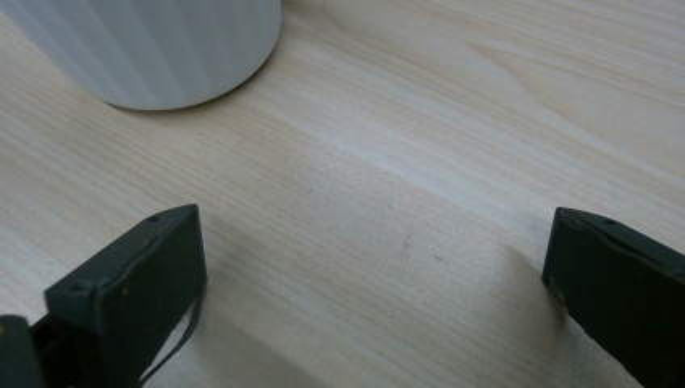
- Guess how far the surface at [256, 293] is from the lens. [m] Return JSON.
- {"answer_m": 0.097}
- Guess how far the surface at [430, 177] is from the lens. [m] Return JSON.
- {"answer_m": 0.114}
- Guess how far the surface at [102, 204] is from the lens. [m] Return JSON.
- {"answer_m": 0.110}
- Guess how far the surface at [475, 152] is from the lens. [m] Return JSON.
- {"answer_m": 0.118}
